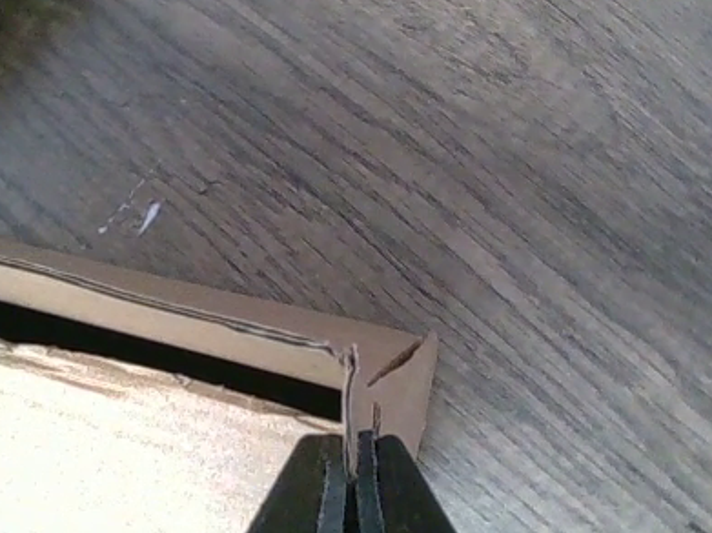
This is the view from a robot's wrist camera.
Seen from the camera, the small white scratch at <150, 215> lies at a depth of 240 mm.
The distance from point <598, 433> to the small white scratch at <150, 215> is 158 mm.
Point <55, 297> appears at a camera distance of 188 mm.
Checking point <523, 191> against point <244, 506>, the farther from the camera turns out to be point <523, 191>.
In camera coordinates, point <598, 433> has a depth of 211 mm.
